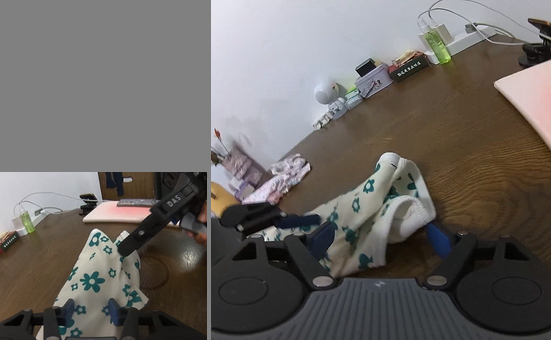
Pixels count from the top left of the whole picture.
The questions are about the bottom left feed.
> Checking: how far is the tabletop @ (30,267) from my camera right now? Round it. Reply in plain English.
Approximately 11 in.
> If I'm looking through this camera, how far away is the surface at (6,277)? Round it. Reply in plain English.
About 10 in from the camera.
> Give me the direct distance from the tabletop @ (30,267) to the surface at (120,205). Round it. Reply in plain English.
About 14 in, straight-line.
